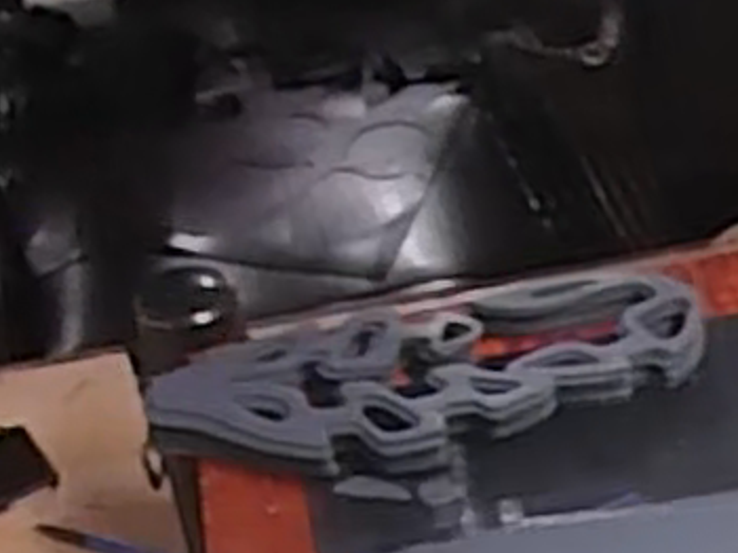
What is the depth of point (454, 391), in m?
0.750
